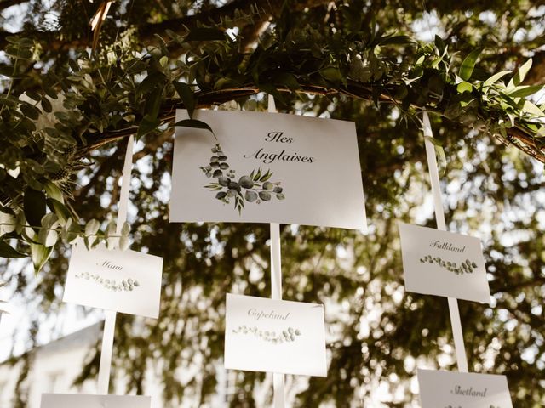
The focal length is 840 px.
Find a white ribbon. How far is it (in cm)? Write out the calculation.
Position in the image: (276, 289)
Edges: (271, 95), (278, 406)
Span in the image = sqrt((278 - 271)**2 + (406 - 95)**2) = 311 px
Actual span ~ 48.4 cm
Distance = focal length * actual span / span in the image = 840 * 48.4 / 311 = 130.7 cm
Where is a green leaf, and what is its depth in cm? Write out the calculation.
Position in the image: (34, 206)
Edges: (32, 189), (35, 226)
Span in the image = sqrt((35 - 32)**2 + (226 - 189)**2) = 37 px
Actual span ~ 5.1 cm
Distance = focal length * actual span / span in the image = 840 * 5.1 / 37 = 115.8 cm
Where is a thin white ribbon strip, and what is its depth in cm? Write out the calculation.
Position in the image: (443, 228)
Edges: (425, 110), (463, 371)
Span in the image = sqrt((463 - 425)**2 + (371 - 110)**2) = 264 px
Actual span ~ 43.3 cm
Distance = focal length * actual span / span in the image = 840 * 43.3 / 264 = 137.8 cm
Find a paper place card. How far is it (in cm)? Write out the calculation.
Position in the image: (267, 170)
Edges: (174, 165), (361, 177)
Span in the image = sqrt((361 - 174)**2 + (177 - 165)**2) = 187 px
Actual span ~ 29.1 cm
Distance = focal length * actual span / span in the image = 840 * 29.1 / 187 = 130.7 cm
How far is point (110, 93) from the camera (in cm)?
123.4
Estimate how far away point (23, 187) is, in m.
1.161
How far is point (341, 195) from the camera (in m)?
1.325
